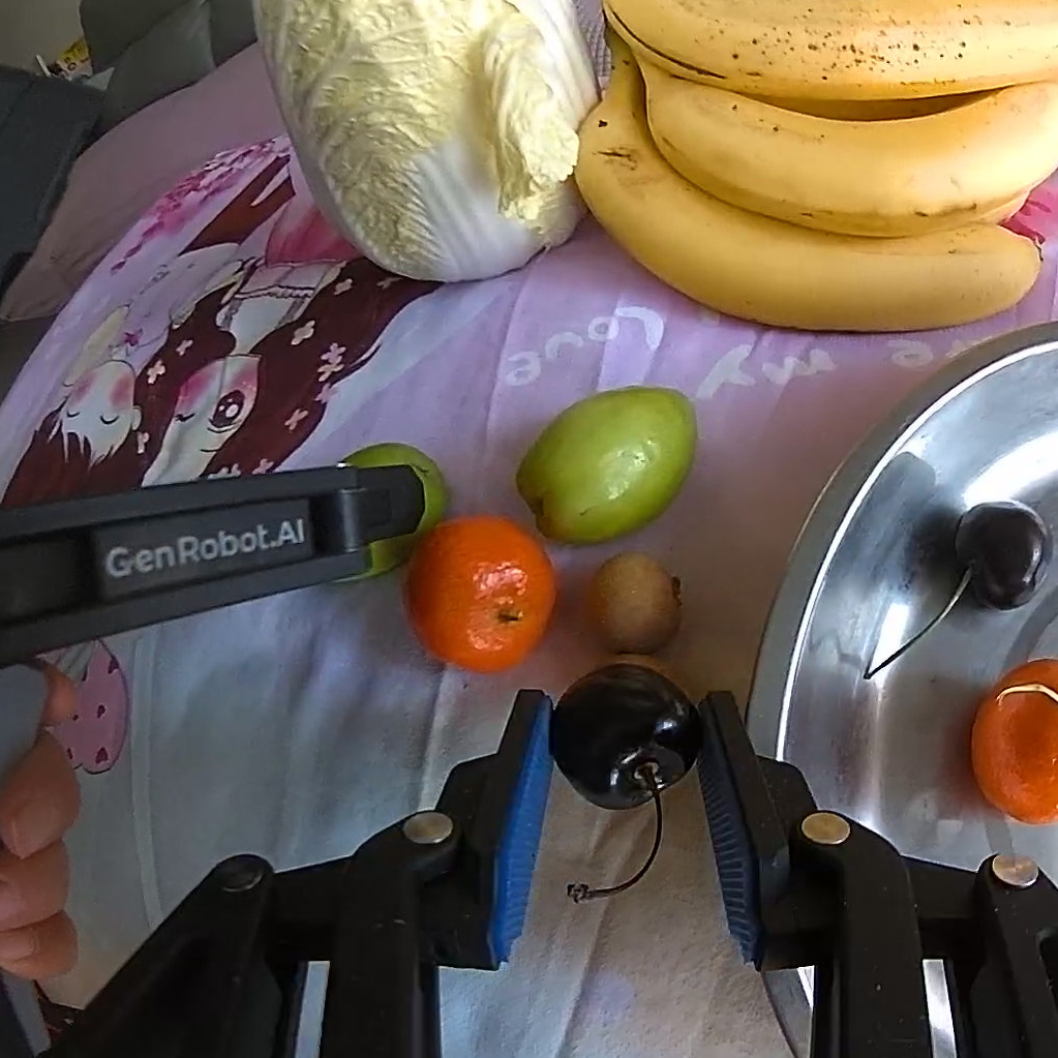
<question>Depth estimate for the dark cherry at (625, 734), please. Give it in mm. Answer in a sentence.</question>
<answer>The estimated depth of the dark cherry at (625, 734) from the camera is 107 millimeters.</answer>
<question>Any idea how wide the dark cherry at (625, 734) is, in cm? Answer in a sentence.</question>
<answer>The dark cherry at (625, 734) measures 2.7 centimeters across.</answer>
